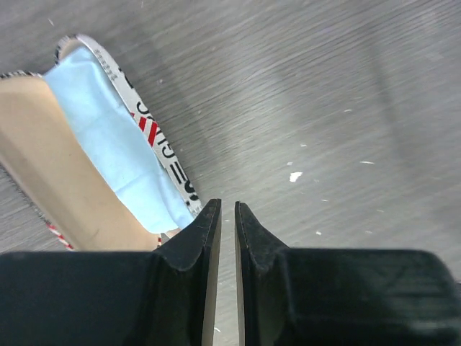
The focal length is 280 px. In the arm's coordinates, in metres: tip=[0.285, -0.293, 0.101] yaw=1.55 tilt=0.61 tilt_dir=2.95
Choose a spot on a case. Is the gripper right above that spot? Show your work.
Case: at (43, 166)
Spot straight below the gripper: (214, 166)
Error right in the picture ≈ -0.118 m
Error up in the picture ≈ 0.009 m
Picture right, in the arm's axes = (cos(yaw), sin(yaw)) = (cos(1.55), sin(1.55)) = (0.021, 1.000)
Picture up, in the arm's axes = (-sin(yaw), cos(yaw)) = (-1.000, 0.021)
Move = error right × picture right + error up × picture up = -0.118 × (0.021, 1.000) + 0.009 × (-1.000, 0.021) = (-0.011, -0.118) m
Goal = tip + move = (0.285, -0.293) + (-0.011, -0.118) = (0.274, -0.411) m
Length of the move = √((-0.011)² + (-0.118)²) = 0.119 m
Lined up (within 0.02 m)? 0.119 ≥ 0.02, so no
